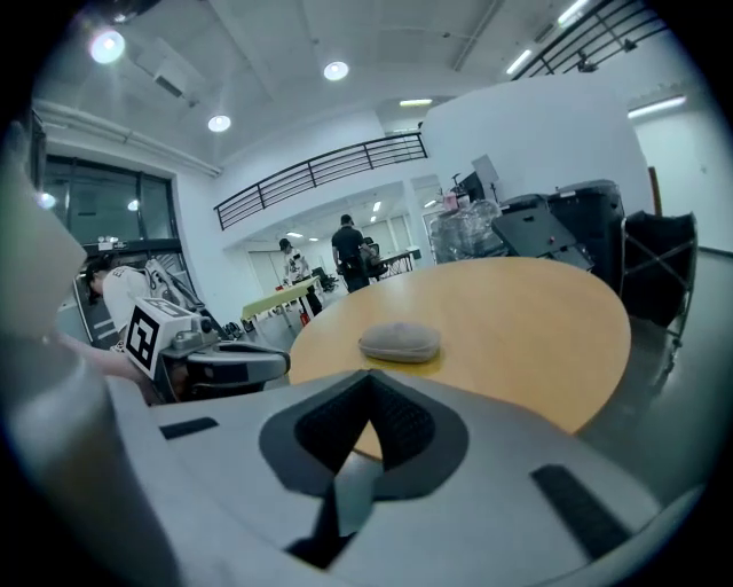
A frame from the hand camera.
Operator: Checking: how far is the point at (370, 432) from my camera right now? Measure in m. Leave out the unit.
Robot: 0.18
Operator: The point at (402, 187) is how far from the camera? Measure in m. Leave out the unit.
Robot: 4.21
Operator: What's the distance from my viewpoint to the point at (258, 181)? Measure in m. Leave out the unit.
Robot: 3.85
